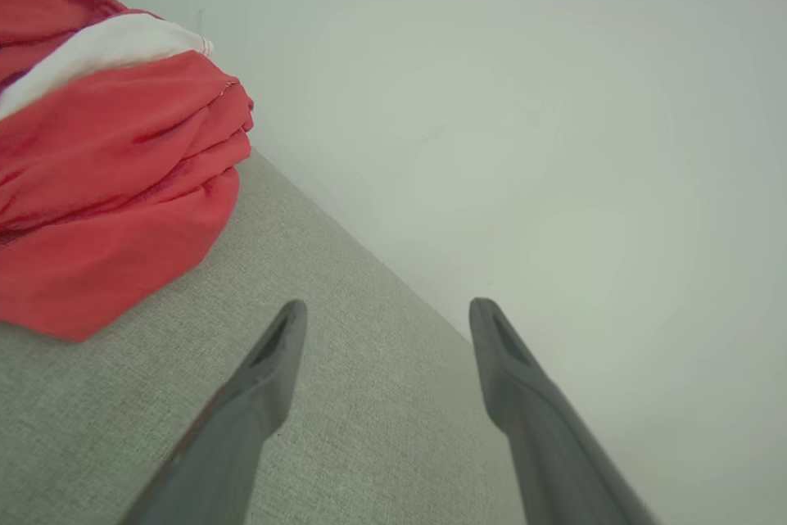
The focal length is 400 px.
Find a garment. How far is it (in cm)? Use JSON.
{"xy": [38, 212], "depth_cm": 17.2}
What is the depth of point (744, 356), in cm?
69.9
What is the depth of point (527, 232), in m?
0.620
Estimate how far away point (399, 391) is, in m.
0.323
